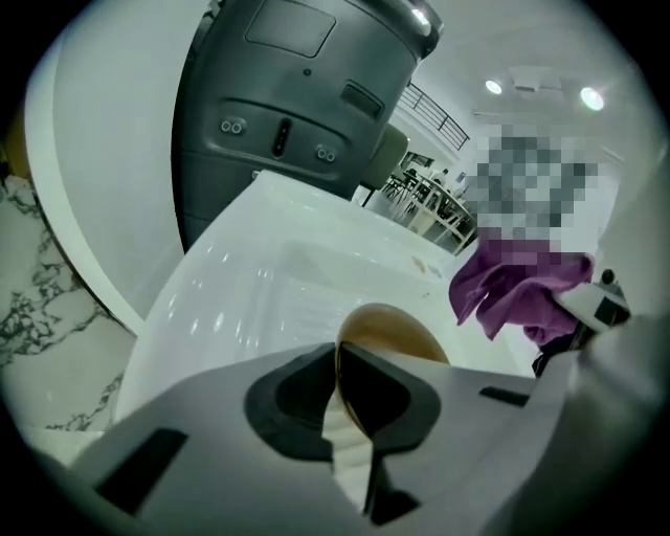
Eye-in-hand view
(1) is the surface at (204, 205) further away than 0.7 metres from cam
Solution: nope
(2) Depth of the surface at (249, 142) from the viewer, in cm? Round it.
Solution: around 27 centimetres
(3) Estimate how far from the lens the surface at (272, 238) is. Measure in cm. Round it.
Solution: around 15 centimetres
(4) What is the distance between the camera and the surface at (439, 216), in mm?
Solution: around 1817 millimetres
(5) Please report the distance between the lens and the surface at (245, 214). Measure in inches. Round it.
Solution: around 6 inches
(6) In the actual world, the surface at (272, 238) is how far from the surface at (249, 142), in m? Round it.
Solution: around 0.30 metres
